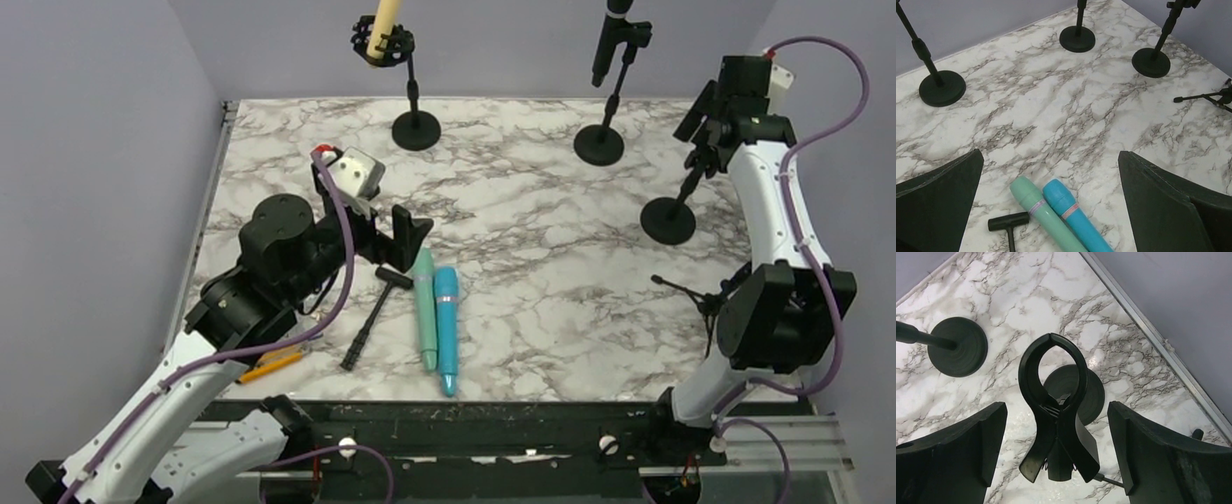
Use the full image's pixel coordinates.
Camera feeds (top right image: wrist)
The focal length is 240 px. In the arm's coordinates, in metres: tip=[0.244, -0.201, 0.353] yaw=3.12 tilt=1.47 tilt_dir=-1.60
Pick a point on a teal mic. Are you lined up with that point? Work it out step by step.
Teal mic: pixel (1049, 221)
Spot straight below the gripper: (1046, 242)
Error right in the picture ≈ 0.003 m
Error up in the picture ≈ 0.028 m
Picture right, in the arm's axes = (cos(yaw), sin(yaw)) = (cos(3.12), sin(3.12)) = (-1.000, 0.022)
Picture up, in the arm's axes = (-sin(yaw), cos(yaw)) = (-0.022, -1.000)
Move = error right · picture right + error up · picture up = 0.003 · (-1.000, 0.022) + 0.028 · (-0.022, -1.000) = (-0.004, -0.028) m
New position = tip + move = (0.244, -0.201) + (-0.004, -0.028) = (0.240, -0.229) m
Length of the move = √((-0.004)² + (-0.028)²) = 0.028 m
Lined up (within 0.02 m)? 0.028 ≥ 0.02, so no
